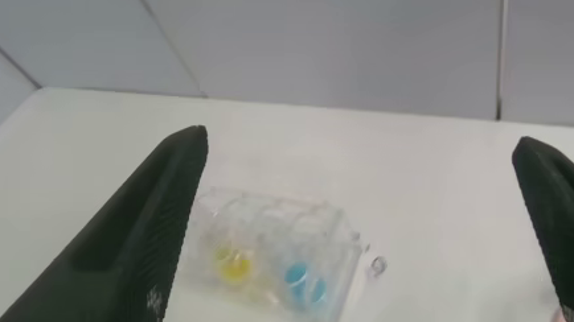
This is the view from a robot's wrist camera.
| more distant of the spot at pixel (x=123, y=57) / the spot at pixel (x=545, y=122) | the spot at pixel (x=123, y=57) |
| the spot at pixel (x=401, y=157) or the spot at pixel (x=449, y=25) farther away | the spot at pixel (x=401, y=157) |
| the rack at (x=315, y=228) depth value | 370 millimetres |
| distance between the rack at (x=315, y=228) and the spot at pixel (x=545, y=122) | 268 millimetres |
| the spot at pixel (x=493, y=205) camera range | 386 millimetres |
